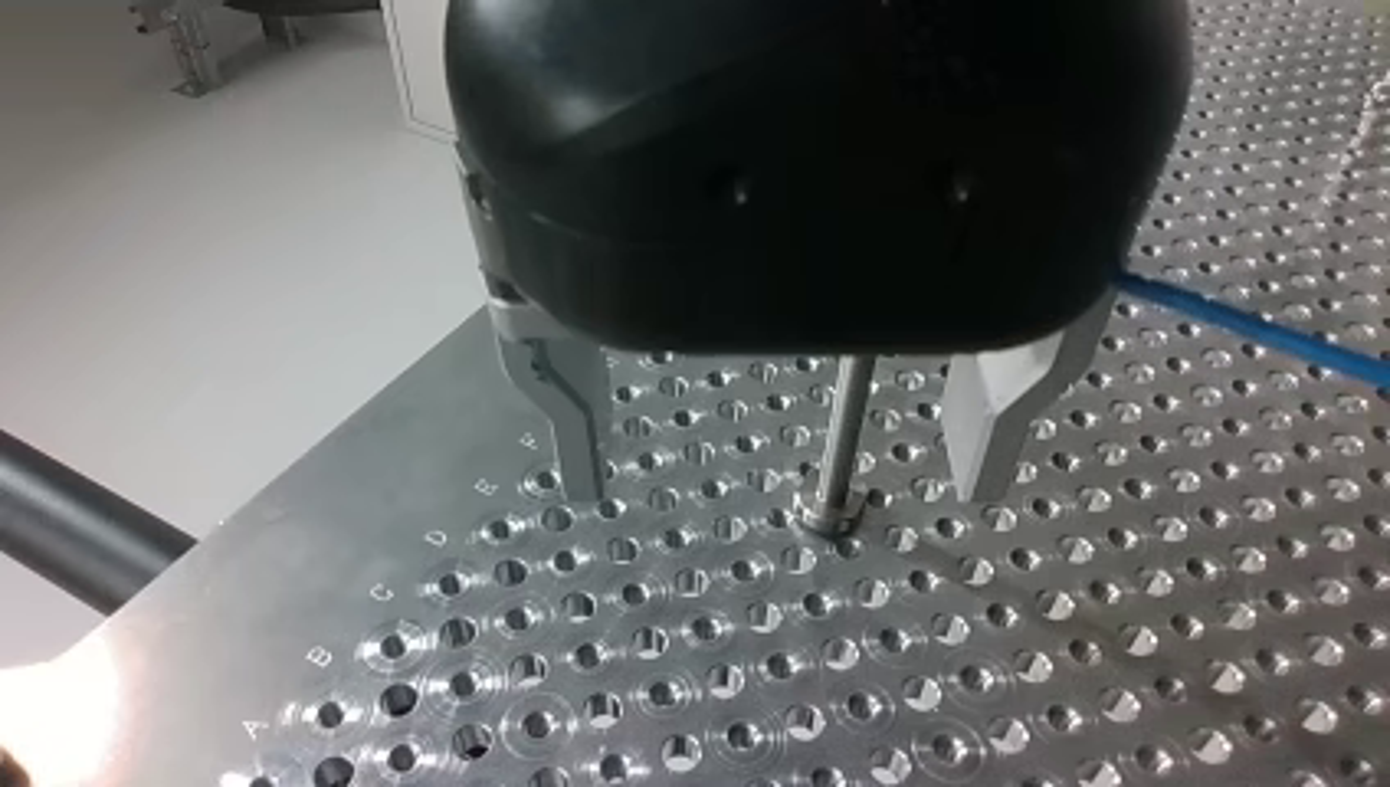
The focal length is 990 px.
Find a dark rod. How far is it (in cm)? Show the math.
Pixel: (80, 532)
Edges: (47, 578), (99, 487)
Size in the image = √((99 − 47)² + (578 − 487)²) = 105 px
True size ≈ 2.9 cm
Distance = focal length × true size ÷ size in the image = 990 × 2.9 ÷ 105 = 27.3 cm
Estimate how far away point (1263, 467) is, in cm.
29.1
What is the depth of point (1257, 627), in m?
0.246
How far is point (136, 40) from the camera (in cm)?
197.2
